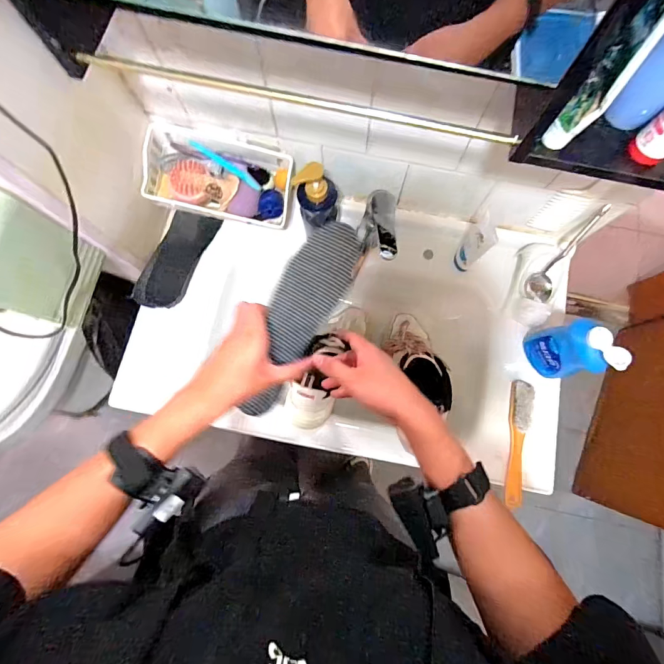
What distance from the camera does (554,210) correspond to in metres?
0.644

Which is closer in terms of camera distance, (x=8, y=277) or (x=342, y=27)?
(x=8, y=277)

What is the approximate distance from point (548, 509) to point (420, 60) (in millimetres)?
1650

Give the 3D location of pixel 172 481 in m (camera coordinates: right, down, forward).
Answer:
(-0.157, 0.148, 0.397)

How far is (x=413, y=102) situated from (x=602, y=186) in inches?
12.78

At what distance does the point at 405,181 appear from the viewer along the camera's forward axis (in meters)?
0.663

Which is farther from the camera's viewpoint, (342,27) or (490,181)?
(490,181)

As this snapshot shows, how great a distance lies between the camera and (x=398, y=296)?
1020 millimetres

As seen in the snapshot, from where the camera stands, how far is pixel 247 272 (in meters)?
0.801

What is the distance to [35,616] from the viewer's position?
0.278 metres

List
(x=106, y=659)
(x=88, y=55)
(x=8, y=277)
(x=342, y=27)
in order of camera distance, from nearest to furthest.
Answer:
(x=106, y=659), (x=88, y=55), (x=8, y=277), (x=342, y=27)

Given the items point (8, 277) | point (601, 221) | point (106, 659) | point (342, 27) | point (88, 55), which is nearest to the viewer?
point (106, 659)

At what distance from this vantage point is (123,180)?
0.608m

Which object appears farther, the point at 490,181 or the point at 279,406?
the point at 279,406

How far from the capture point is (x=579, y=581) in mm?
1391

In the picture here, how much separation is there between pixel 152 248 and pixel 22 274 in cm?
25.3

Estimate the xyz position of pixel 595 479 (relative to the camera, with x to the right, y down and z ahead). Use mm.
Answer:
(1030, 571, 1473)

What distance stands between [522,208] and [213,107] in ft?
1.810

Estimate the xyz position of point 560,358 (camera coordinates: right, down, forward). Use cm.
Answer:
(37.9, 4.3, 61.6)

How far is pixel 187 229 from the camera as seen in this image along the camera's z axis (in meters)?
0.782

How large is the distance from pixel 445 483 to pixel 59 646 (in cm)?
31.3

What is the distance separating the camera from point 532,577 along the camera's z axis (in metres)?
0.334

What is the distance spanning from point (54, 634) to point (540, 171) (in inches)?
29.69
